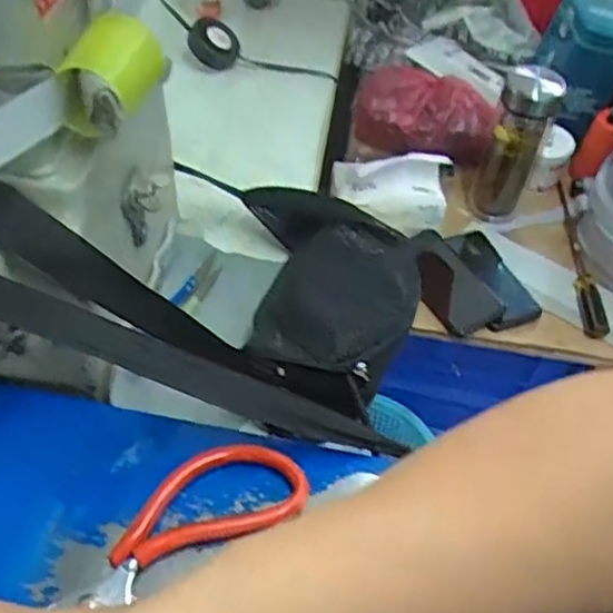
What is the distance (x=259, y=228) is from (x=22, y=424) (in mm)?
229

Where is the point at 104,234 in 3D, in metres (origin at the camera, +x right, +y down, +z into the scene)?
(-0.127, -0.045, 0.440)

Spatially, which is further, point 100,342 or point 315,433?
point 315,433

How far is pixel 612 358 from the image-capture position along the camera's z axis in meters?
0.86

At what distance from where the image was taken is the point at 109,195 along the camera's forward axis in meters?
0.43

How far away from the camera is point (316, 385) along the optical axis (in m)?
0.42

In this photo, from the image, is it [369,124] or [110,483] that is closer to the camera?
[110,483]

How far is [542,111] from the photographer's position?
36.25 inches

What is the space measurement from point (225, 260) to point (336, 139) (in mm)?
527

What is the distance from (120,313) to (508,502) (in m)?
0.23

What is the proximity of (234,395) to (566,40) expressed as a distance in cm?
109.5

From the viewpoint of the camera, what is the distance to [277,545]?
0.722 feet

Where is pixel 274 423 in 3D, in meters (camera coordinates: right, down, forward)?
(-0.018, 0.065, 0.390)

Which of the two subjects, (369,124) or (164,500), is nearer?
(164,500)

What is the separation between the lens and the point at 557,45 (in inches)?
50.16

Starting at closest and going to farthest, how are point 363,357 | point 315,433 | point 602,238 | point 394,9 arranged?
point 315,433, point 363,357, point 602,238, point 394,9

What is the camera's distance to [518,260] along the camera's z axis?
0.93 metres

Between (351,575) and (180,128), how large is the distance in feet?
2.01

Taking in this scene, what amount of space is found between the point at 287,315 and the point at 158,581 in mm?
175

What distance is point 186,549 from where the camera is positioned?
0.37 metres

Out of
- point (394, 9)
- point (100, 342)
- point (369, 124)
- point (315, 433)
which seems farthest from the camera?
point (394, 9)

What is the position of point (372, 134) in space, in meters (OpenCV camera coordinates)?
(0.103, -0.270, 1.090)

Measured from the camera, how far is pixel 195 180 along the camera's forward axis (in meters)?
0.57
